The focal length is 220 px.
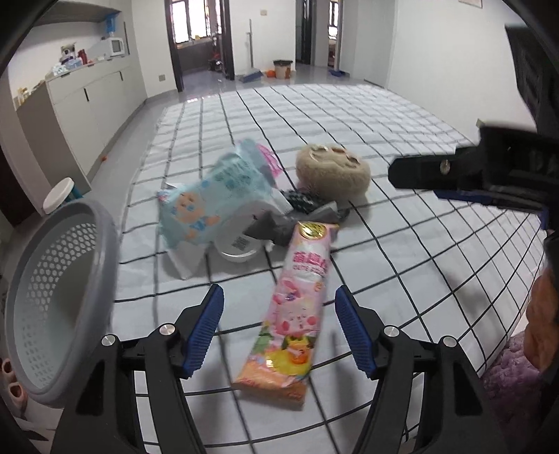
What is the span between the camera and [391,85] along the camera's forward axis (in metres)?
2.079

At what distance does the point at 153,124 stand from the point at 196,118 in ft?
5.743

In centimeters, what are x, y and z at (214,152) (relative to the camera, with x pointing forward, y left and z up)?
(26.4, 8.8, 10.9)

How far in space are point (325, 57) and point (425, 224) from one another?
5.020 m

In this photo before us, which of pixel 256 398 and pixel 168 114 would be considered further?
pixel 168 114

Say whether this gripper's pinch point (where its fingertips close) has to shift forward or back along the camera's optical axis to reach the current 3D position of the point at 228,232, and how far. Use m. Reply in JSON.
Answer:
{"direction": "forward", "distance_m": 0.024}

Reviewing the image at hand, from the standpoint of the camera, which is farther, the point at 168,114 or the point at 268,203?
the point at 168,114

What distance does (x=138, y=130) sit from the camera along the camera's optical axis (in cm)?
150.3

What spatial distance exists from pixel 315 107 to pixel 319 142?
165 millimetres

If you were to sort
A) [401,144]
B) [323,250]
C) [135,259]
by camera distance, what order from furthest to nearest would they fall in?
[401,144] → [135,259] → [323,250]

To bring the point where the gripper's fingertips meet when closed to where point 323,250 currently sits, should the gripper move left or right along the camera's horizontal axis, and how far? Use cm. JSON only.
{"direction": "right", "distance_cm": 2.9}

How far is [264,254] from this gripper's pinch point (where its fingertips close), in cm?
4.3

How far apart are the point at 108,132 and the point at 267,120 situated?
1814 mm

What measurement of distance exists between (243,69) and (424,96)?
2.402 metres

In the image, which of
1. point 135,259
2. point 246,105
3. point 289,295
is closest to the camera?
point 289,295

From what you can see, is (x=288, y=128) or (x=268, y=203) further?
(x=288, y=128)

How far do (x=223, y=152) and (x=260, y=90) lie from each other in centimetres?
34.2

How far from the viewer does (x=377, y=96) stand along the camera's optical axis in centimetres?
48.8

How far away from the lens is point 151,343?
6.1 cm

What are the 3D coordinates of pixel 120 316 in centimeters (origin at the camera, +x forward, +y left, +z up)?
(12.7, 12.8, -6.7)

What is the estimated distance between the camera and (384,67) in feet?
6.796

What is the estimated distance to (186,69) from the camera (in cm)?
306.5

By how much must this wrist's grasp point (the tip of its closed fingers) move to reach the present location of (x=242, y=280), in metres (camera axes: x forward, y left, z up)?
(0.023, 0.027, 0.000)

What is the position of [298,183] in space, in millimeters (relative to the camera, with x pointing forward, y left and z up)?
(222, -20, 53)

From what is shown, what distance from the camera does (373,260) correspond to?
0.532 ft

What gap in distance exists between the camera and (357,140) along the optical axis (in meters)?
0.285

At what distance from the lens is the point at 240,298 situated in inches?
5.68
